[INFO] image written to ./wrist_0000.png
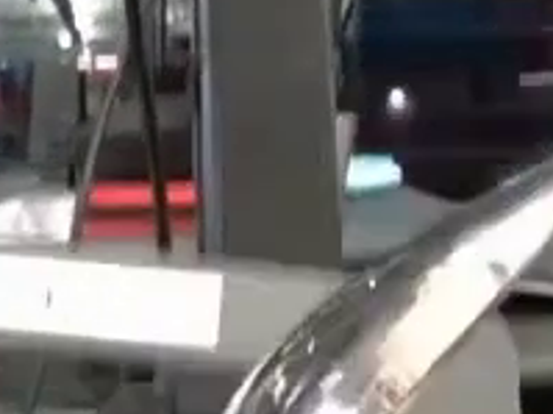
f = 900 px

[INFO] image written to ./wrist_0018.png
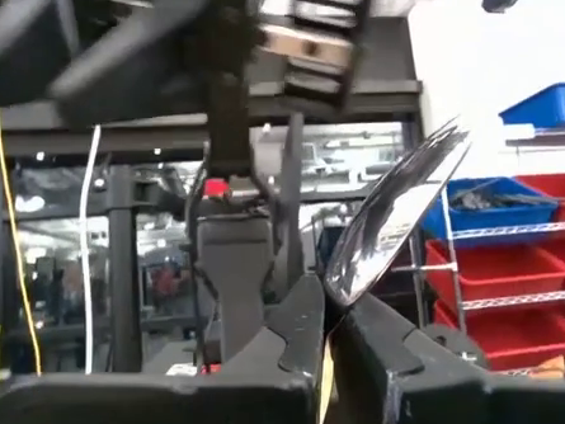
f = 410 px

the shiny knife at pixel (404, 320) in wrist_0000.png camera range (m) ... 0.08
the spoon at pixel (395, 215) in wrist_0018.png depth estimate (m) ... 0.09
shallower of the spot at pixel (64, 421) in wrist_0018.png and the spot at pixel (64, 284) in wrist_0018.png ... spot at pixel (64, 421) in wrist_0018.png
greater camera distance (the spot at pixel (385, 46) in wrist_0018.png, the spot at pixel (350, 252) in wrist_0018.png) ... spot at pixel (385, 46) in wrist_0018.png
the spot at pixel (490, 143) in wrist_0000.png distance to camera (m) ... 3.10
